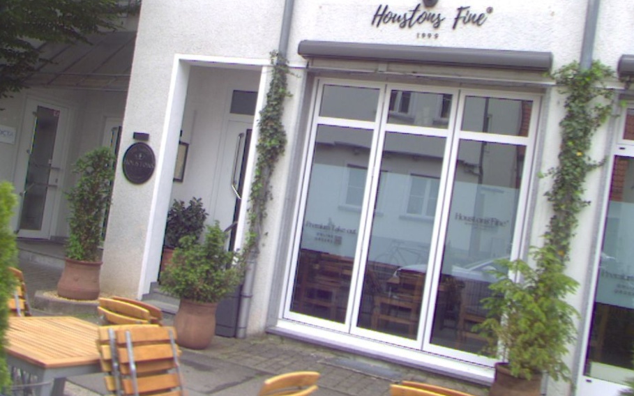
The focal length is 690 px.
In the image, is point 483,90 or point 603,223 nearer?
point 603,223

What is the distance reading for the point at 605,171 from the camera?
6286 millimetres

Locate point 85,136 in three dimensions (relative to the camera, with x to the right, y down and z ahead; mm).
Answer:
(-3998, -1023, 11640)

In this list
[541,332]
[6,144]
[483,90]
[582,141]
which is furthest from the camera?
[6,144]

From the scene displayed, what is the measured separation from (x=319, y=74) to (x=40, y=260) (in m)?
5.11

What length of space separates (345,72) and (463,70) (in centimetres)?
119

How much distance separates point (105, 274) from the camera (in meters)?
8.12

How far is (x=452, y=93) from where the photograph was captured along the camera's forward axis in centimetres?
704

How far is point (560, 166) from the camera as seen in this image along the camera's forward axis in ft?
21.1

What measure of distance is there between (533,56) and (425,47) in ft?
3.29

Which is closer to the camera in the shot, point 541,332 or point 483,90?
point 541,332

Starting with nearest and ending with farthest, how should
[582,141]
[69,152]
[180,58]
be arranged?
[582,141] < [180,58] < [69,152]

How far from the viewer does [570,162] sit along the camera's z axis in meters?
6.23

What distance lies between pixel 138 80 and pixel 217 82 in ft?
3.98

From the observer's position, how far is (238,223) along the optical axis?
8.61 meters

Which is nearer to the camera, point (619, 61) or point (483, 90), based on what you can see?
point (619, 61)

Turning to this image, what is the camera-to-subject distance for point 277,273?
7292mm

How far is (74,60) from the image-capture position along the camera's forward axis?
397 inches

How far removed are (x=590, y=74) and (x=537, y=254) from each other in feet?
5.63

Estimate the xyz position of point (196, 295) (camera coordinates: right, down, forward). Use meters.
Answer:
(-1.14, 0.88, 6.39)

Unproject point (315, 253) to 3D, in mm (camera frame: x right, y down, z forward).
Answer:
(-26, 656, 8462)

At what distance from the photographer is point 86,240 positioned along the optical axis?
24.6ft

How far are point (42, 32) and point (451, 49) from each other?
5129mm
